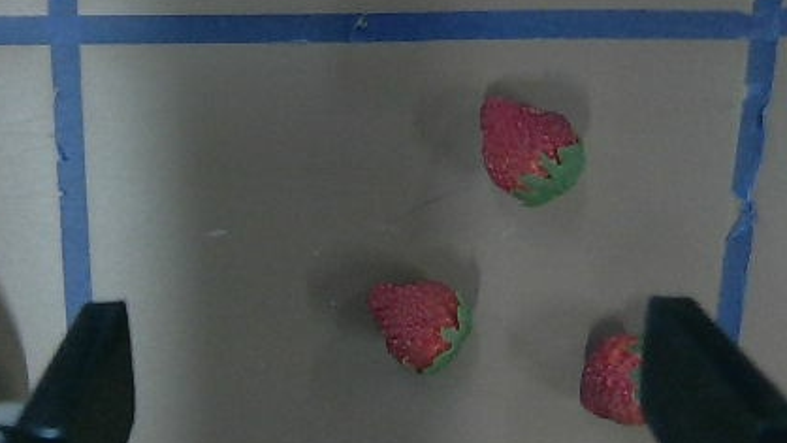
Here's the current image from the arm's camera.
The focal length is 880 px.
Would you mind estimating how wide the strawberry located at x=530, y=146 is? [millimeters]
I'd put it at 32mm.

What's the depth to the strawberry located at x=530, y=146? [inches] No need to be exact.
It's 11in away.

